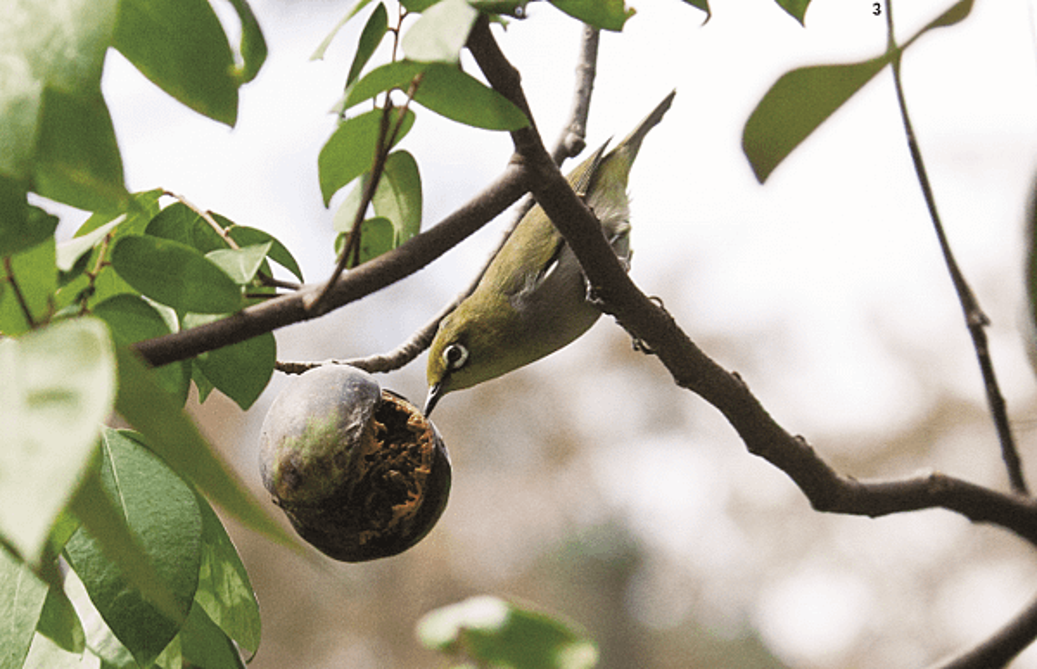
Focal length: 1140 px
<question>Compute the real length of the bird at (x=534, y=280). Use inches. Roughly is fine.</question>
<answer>5</answer>
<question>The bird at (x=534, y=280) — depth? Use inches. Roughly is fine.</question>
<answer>13</answer>
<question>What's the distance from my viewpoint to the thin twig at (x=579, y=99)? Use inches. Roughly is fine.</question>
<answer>13</answer>
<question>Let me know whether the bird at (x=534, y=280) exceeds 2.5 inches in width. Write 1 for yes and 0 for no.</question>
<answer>0</answer>
